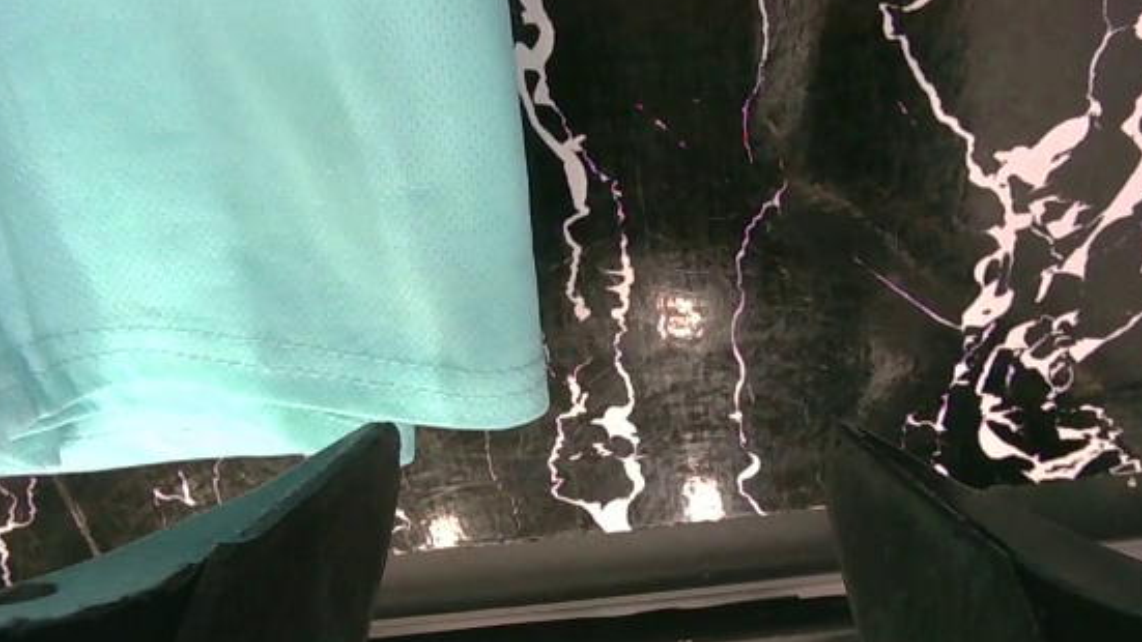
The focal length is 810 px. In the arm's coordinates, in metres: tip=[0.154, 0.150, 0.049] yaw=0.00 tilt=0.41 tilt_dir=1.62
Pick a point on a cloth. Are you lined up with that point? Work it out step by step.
Cloth: pixel (239, 216)
Where the gripper would land: (614, 342)
Offset right in the picture ≈ -0.076 m
Offset up in the picture ≈ 0.035 m
Picture right, in the arm's axes = (cos(yaw), sin(yaw)) = (cos(0.00), sin(0.00)) = (1.000, 0.000)
Picture up, in the arm's axes = (-sin(yaw), cos(yaw)) = (0.000, 1.000)
Move = offset right × picture right + offset up × picture up = -0.076 × (1.000, 0.000) + 0.035 × (0.000, 1.000) = (-0.076, 0.035) m
New position = tip + move = (0.154, 0.150) + (-0.076, 0.035) = (0.078, 0.185) m
Length of the move = √((-0.076)² + 0.035²) = 0.084 m
Lined up (within 0.02 m)? 0.084 ≥ 0.02, so no
